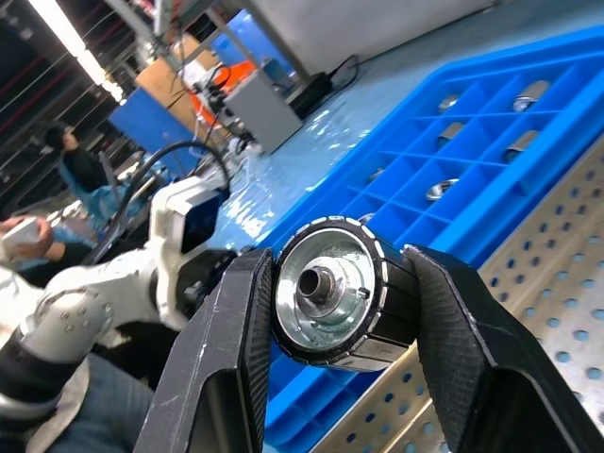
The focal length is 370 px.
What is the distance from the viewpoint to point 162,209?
25.8 centimetres

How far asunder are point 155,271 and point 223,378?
245 mm

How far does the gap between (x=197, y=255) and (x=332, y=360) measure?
8.20 inches

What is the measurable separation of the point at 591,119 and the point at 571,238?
7.1cm

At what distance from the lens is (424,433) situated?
0.632ft

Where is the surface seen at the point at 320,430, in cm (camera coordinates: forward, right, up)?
(20.2, 1.2, -11.2)

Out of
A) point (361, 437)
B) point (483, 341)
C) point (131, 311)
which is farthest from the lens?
point (131, 311)

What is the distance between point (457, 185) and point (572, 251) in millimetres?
84

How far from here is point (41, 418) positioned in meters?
0.31

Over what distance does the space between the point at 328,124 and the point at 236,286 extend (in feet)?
2.39

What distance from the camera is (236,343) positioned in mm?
64

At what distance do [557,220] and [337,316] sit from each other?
0.621 feet

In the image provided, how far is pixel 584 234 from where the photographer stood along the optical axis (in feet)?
0.69

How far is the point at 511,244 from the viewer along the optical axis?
20.4cm

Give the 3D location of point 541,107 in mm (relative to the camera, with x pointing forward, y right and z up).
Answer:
(271, 179, 89)

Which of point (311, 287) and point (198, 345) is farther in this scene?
point (311, 287)

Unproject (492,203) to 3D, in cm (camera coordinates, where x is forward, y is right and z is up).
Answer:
(20.7, 10.9, 1.4)

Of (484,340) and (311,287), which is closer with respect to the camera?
(484,340)

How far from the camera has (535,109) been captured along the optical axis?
0.27 metres

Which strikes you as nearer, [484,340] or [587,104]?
[484,340]

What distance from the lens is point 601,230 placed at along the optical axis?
0.677ft

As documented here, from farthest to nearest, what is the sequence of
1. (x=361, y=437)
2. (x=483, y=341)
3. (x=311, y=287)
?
(x=361, y=437) → (x=311, y=287) → (x=483, y=341)

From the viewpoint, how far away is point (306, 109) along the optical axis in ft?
3.21
